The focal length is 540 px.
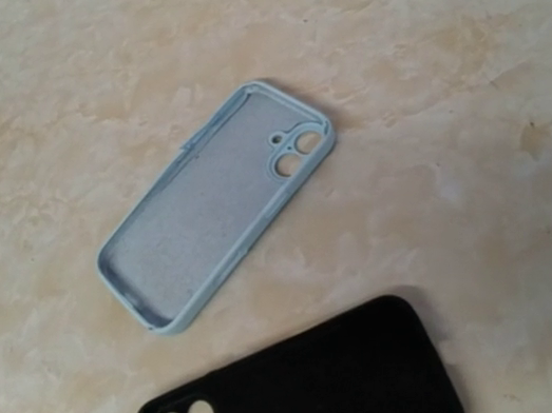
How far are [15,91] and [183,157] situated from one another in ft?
0.661

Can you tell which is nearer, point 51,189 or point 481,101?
point 481,101

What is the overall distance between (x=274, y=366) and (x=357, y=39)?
20.0cm

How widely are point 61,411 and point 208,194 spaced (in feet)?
0.501

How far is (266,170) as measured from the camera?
305 millimetres

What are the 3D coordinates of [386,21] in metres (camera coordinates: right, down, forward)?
(0.069, -0.115, 0.322)

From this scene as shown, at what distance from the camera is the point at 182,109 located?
1.139 ft

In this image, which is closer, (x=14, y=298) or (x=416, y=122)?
(x=416, y=122)

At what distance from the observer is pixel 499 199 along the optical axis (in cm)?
25.5

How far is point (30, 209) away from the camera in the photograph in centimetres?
35.8

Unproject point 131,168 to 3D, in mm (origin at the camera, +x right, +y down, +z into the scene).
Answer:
(-93, -25, 341)

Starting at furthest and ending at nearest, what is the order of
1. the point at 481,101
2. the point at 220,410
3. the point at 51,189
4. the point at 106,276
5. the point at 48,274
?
the point at 51,189 → the point at 48,274 → the point at 106,276 → the point at 481,101 → the point at 220,410

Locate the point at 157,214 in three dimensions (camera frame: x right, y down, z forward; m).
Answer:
(-0.071, 0.005, 0.318)

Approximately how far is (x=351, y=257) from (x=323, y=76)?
11.7 centimetres

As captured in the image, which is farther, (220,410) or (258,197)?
(258,197)

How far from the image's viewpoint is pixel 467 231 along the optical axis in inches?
10.01

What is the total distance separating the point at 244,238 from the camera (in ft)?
0.927

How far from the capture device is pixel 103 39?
16.03 inches

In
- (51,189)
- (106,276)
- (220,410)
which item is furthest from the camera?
(51,189)

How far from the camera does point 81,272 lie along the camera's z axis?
0.321m

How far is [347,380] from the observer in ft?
0.785

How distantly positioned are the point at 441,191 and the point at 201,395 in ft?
0.522

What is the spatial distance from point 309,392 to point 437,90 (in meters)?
0.176
